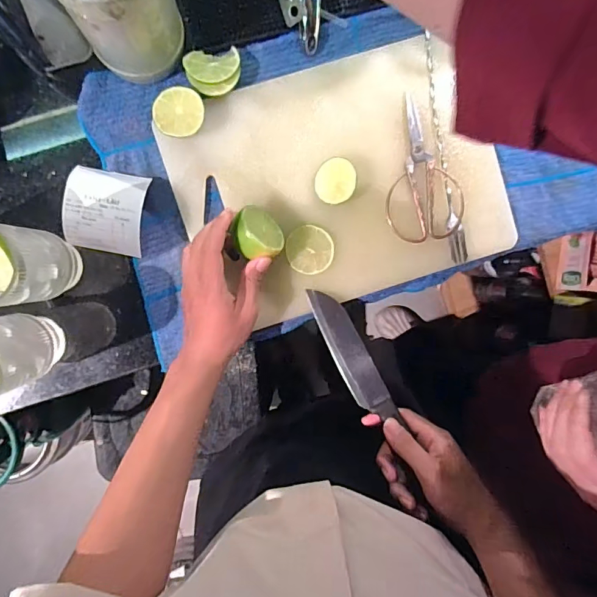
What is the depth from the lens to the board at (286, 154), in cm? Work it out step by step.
Edges: (190, 237), (486, 145)
True span across the view ~ 33.0 cm
Span in pixels = sqrt((486 - 190)**2 + (237 - 145)**2) = 310 px
Focal length ~ 440 px
Depth = focal length * true span / span in pixels = 440 * 33.0 / 310 = 46.8 cm
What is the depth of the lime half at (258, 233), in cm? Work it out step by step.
Edges: (253, 205), (253, 259)
True span across the view ~ 5.4 cm
Span in pixels = 259 - 205 = 54 px
Depth = focal length * true span / span in pixels = 440 * 5.4 / 54 = 44.0 cm
